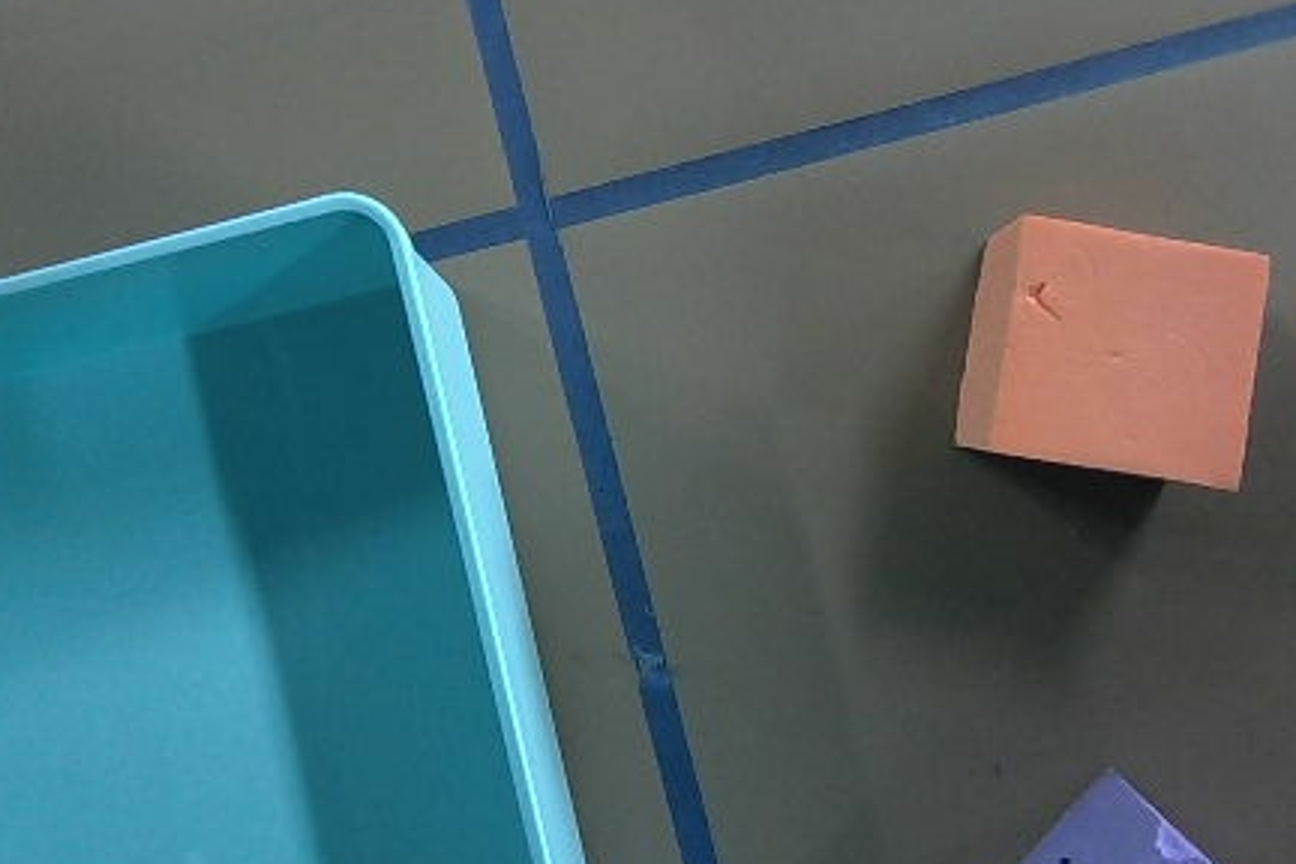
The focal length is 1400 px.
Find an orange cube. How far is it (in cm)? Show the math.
Position in the image: (1117, 337)
Edge pixels: (973, 327), (1255, 371)
Size in the image = √((1255 - 973)² + (371 - 327)²) = 285 px
Real size ≈ 7.1 cm
Distance from the camera = focal length × real size / size in the image = 1400 × 7.1 / 285 = 34.9 cm
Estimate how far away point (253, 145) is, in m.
0.414
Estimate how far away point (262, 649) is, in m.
0.402
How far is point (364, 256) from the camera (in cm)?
35.8
